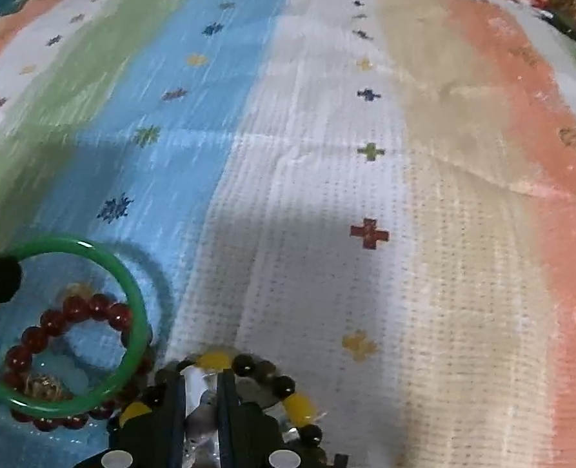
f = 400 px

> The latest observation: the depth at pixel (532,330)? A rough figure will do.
From the look of it, pixel (532,330) is 7 inches from the camera.
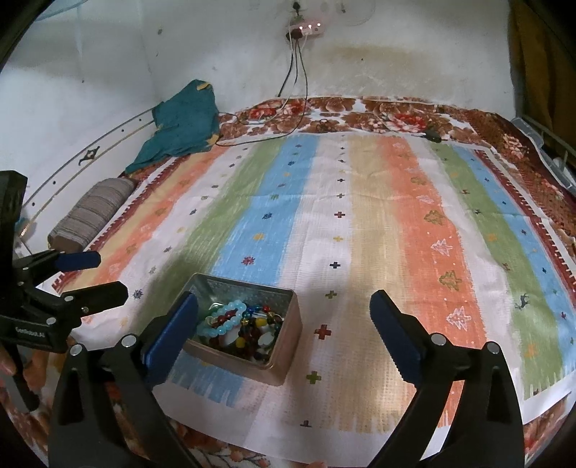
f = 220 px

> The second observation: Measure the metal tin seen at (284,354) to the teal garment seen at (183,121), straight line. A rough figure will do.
The real-world distance between the metal tin seen at (284,354) and the teal garment seen at (183,121) is approximately 42 inches.
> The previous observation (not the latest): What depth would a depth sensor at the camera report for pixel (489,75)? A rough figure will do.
The z-distance from the camera to pixel (489,75) is 13 inches.
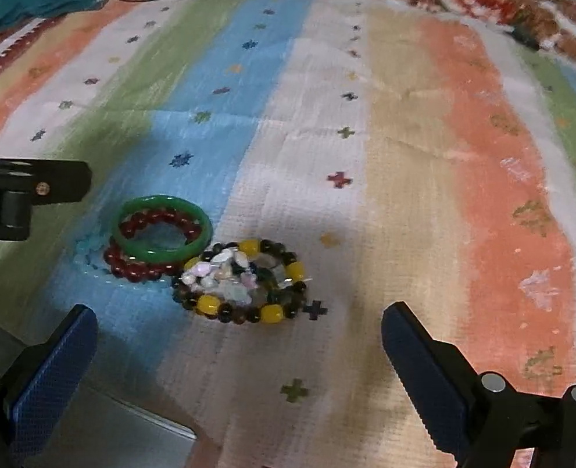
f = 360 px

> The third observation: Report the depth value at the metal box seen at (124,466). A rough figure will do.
The distance from the camera to the metal box seen at (124,466) comes out to 5 inches.
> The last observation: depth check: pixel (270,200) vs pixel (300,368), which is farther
Comparing pixel (300,368) and pixel (270,200), the more distant object is pixel (270,200).
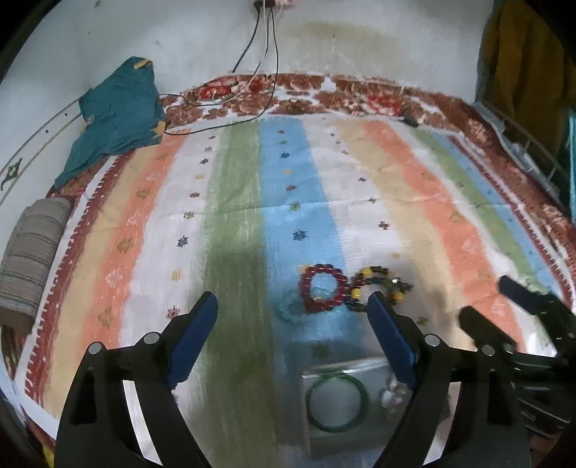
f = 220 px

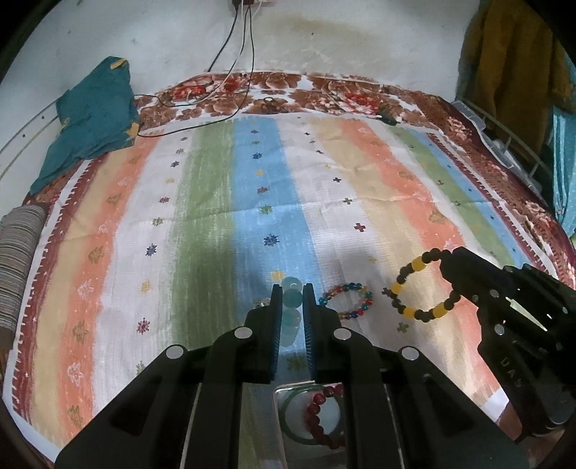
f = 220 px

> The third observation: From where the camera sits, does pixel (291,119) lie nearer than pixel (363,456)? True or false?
False.
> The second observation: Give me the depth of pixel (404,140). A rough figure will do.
Seen from the camera, pixel (404,140) lies at a depth of 25 inches.
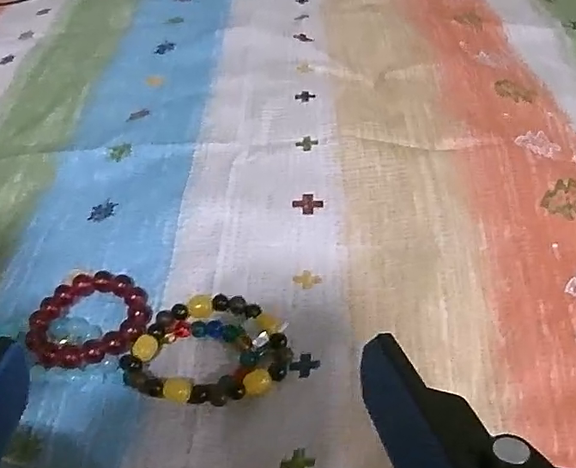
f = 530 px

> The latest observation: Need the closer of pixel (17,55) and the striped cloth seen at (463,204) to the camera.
Between pixel (17,55) and the striped cloth seen at (463,204), the one more in the foreground is the striped cloth seen at (463,204).
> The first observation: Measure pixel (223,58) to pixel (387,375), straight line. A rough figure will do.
Taking depth into account, pixel (223,58) and pixel (387,375) are 11 inches apart.
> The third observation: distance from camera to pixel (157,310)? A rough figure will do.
The distance from the camera to pixel (157,310) comes out to 9 inches.
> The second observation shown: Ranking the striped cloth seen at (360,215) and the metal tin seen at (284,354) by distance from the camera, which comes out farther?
Of the striped cloth seen at (360,215) and the metal tin seen at (284,354), the camera is farther from the striped cloth.
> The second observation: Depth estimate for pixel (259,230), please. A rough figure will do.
From where the picture was taken, pixel (259,230) is about 16 inches away.
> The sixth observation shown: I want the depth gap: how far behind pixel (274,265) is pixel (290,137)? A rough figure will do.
Pixel (290,137) is more remote from the camera than pixel (274,265) by 3 inches.
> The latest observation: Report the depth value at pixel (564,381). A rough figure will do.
The distance between the lens and pixel (564,381) is 10 inches.
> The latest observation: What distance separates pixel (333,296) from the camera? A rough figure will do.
In camera coordinates, pixel (333,296) has a depth of 12 inches.
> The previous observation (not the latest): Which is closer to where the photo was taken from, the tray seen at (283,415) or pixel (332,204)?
Between the tray seen at (283,415) and pixel (332,204), the lens is nearest to the tray seen at (283,415).
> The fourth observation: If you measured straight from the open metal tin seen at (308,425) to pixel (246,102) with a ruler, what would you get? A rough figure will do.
The open metal tin seen at (308,425) and pixel (246,102) are 35 inches apart.
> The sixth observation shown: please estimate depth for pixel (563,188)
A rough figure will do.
The distance between the lens and pixel (563,188) is 14 inches.
